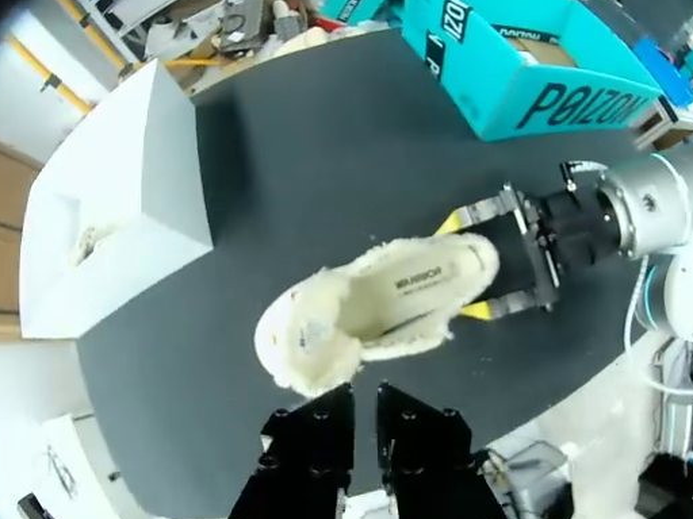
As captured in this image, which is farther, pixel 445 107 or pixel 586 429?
pixel 586 429

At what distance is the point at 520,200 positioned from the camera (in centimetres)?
25.5

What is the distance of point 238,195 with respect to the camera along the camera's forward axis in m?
0.355

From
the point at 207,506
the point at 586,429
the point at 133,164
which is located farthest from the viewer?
the point at 586,429

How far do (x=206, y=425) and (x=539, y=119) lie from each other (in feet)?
2.003

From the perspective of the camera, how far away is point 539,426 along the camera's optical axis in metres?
0.857

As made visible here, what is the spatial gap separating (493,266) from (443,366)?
4.86 inches

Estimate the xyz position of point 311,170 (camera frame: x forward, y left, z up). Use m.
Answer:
(0.353, 0.045, 0.114)

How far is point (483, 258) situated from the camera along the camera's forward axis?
281mm

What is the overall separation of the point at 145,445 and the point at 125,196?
37.2cm

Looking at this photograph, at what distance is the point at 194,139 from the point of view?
37.7 cm

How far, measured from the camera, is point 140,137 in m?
0.230

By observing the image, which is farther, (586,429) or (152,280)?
(586,429)

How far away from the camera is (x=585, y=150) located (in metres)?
0.332

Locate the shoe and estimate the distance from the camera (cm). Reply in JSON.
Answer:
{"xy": [383, 307], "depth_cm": 28.5}

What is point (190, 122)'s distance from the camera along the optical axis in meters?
0.374

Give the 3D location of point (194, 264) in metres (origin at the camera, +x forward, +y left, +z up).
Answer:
(0.342, 0.202, -0.003)

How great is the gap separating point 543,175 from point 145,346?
0.622 meters
